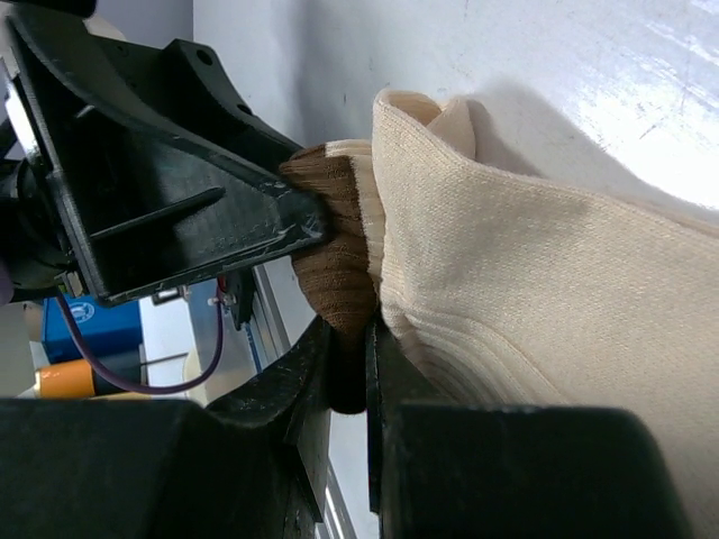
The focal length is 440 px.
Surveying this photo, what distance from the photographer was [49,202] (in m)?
0.159

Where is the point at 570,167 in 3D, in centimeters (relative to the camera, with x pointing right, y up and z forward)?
(4.0, 2.0, 8.8)

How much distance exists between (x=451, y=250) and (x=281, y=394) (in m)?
0.050

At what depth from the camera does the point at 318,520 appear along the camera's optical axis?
0.076 meters

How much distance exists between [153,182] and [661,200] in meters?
0.144

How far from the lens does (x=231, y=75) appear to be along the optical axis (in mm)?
346

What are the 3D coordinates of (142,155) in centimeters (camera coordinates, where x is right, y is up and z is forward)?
(-7.7, 3.8, 14.8)

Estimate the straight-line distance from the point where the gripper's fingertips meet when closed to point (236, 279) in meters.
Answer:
0.238

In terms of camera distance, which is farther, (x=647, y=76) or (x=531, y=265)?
(x=531, y=265)

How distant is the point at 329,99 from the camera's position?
0.187 metres

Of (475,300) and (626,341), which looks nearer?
(626,341)

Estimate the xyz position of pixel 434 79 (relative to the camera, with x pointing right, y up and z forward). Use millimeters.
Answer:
(18, 53, 123)

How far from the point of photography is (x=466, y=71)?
0.363 ft

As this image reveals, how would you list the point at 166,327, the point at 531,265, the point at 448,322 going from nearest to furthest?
the point at 531,265, the point at 448,322, the point at 166,327

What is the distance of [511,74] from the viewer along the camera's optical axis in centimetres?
9.8

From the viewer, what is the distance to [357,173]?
0.412ft

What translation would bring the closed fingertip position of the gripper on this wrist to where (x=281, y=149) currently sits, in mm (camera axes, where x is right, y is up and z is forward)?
(-27, 63, 17)

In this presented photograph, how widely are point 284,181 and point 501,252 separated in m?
0.067

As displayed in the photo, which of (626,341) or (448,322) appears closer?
(626,341)

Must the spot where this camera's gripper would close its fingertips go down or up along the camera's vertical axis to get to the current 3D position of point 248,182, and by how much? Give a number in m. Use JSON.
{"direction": "up", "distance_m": 0.044}

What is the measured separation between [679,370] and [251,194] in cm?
11.2

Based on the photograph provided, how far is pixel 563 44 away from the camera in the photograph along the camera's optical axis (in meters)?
0.086

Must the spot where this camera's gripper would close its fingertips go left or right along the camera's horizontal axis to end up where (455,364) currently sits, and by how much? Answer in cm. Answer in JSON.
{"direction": "right", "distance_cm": 2.9}

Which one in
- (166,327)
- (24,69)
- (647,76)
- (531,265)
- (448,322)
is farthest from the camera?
(166,327)

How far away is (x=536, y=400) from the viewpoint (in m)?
0.100

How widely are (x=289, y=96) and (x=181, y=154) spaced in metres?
0.106

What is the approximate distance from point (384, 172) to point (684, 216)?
2.53 inches
